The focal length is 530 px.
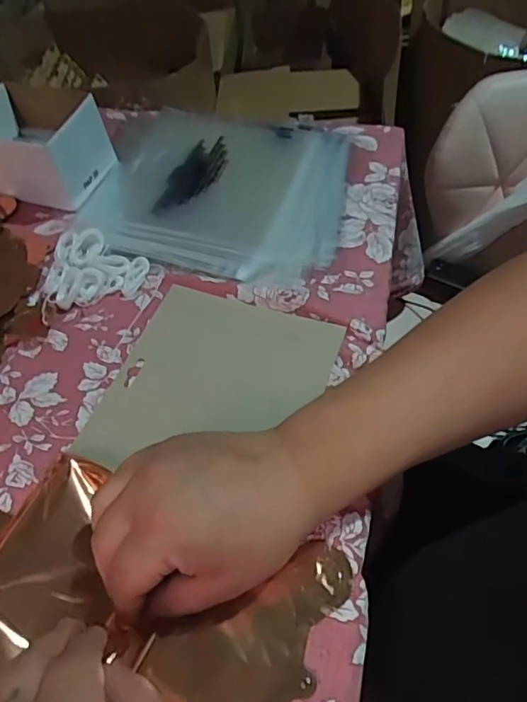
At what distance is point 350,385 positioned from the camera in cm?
32.8

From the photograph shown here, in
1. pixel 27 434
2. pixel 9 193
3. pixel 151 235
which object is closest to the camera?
pixel 27 434

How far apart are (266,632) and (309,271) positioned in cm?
29.7

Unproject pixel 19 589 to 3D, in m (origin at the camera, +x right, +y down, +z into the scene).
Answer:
(-0.154, 0.150, 0.335)

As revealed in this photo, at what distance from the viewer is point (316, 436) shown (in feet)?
1.013

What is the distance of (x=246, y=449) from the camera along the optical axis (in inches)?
12.21

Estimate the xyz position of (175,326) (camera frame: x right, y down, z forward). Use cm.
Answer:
(-7.7, -2.1, 46.4)

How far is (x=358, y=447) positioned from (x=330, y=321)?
0.163 m

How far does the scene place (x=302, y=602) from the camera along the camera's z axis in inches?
12.91

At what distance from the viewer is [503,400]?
1.116 feet

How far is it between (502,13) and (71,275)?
1365 millimetres

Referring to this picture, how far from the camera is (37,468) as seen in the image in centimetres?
39.2

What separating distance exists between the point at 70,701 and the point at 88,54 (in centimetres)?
163.2

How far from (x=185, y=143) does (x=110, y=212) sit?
5.08 inches

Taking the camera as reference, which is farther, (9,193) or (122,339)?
(9,193)

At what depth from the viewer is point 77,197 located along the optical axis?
54.9cm

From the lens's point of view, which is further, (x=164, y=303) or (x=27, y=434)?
(x=164, y=303)

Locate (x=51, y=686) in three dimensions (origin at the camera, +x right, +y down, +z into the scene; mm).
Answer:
(-97, 153, 242)

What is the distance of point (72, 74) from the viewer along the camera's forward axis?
148.9cm

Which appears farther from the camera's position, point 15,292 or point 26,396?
point 15,292

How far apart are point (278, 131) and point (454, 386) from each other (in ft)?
1.281

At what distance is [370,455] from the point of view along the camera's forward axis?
0.307 m

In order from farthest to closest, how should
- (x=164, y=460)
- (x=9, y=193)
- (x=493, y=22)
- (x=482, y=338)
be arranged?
(x=493, y=22) > (x=9, y=193) > (x=482, y=338) > (x=164, y=460)
